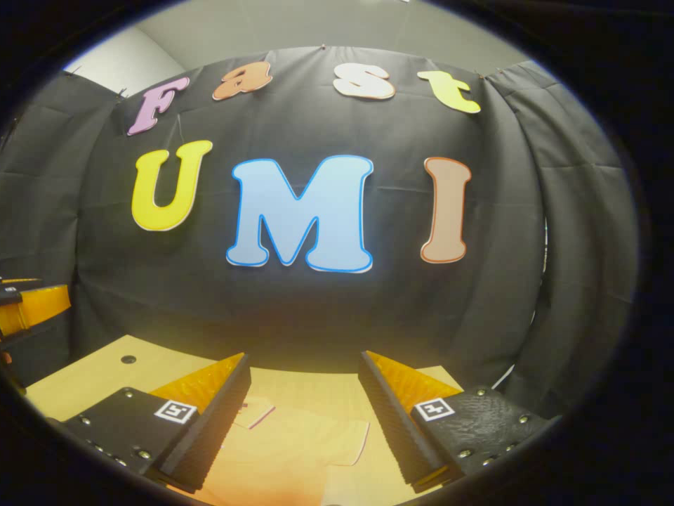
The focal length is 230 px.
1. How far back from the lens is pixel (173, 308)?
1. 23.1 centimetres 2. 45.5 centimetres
2
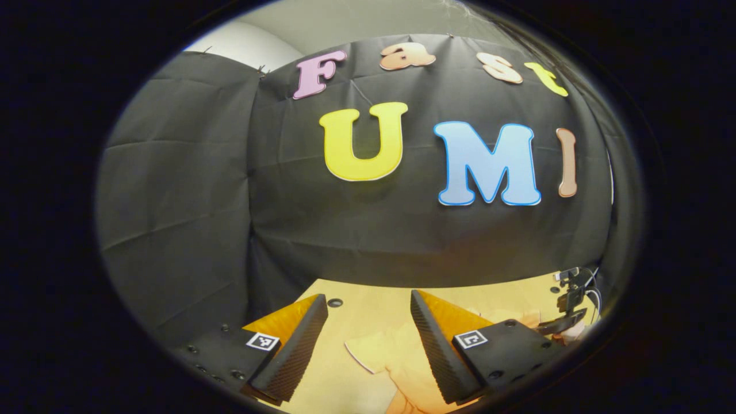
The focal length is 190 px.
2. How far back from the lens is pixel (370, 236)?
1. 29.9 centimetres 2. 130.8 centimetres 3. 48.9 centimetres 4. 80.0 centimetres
3
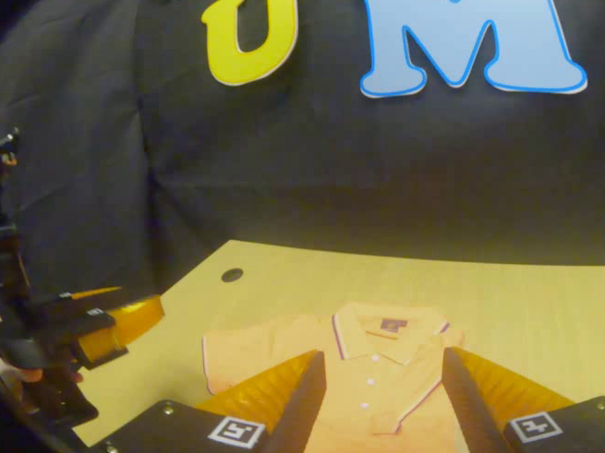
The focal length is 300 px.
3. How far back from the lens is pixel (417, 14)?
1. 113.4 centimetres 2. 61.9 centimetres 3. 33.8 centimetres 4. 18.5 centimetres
3
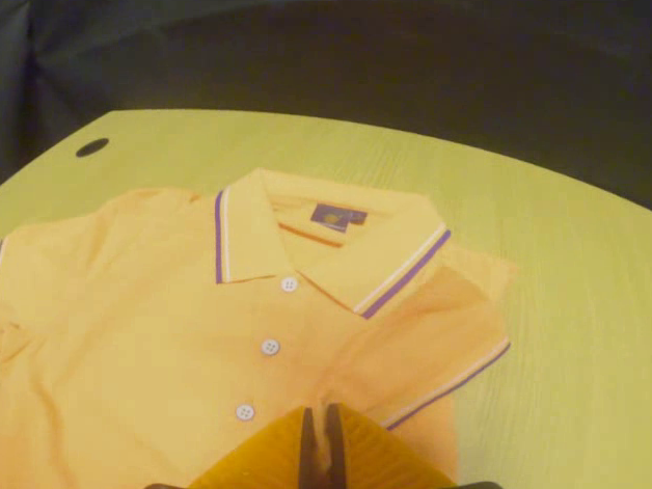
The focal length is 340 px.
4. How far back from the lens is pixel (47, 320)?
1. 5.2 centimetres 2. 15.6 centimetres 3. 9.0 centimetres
2
